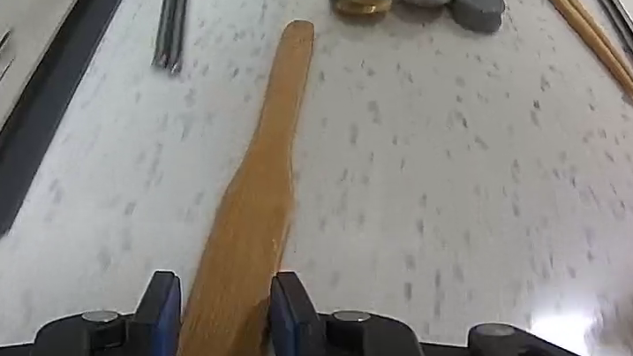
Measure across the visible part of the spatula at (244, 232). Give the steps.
Physical span ≈ 2.2 cm
Edge pixels: (212, 224), (286, 243)
Span in pixels = √((286 − 212)² + (243 − 224)²) = 76 px
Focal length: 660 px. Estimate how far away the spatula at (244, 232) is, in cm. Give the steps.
Depth = focal length × physical span ÷ span in pixels = 660 × 2.2 ÷ 76 = 19.1 cm
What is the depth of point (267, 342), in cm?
15.9
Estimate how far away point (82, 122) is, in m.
0.225
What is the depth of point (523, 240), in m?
0.183
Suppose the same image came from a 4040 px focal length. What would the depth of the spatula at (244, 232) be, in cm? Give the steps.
Depth = focal length × physical span ÷ span in pixels = 4040 × 2.2 ÷ 76 = 116.9 cm
